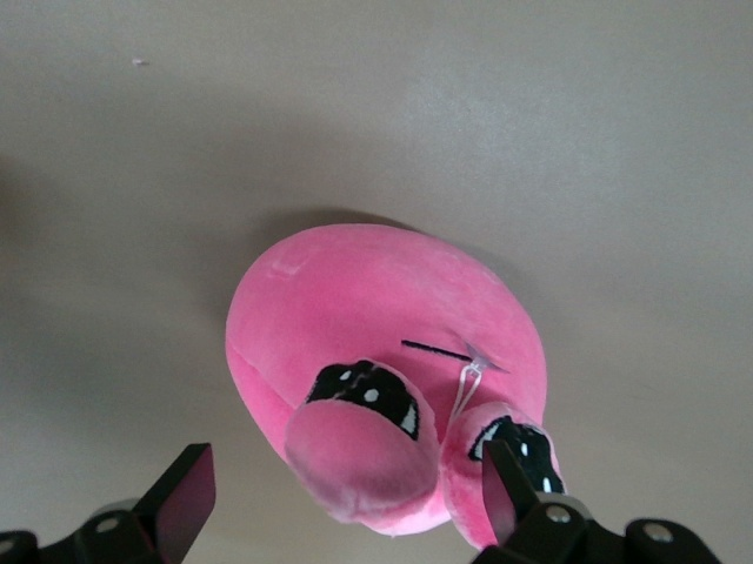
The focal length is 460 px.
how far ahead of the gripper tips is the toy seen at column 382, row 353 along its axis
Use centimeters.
1.7cm
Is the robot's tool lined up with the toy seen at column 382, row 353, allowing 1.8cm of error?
no
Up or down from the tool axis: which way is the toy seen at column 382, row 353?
up
